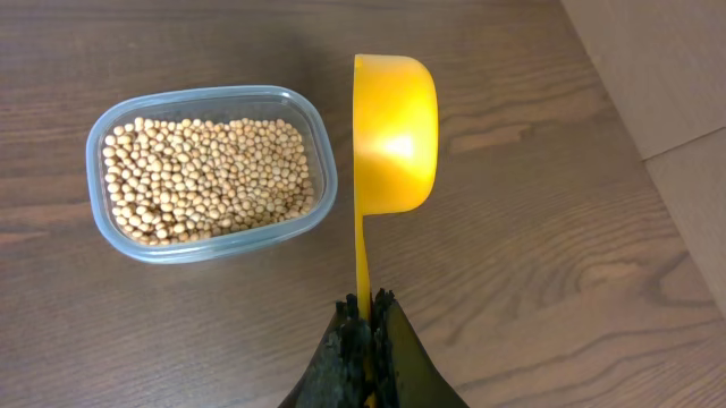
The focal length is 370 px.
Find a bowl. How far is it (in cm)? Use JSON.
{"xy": [261, 102], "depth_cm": 28.6}
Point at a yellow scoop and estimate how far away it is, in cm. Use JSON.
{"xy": [397, 120], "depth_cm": 11.9}
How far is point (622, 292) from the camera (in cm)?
41.1
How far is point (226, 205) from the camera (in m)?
0.273
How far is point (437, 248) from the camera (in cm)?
36.2
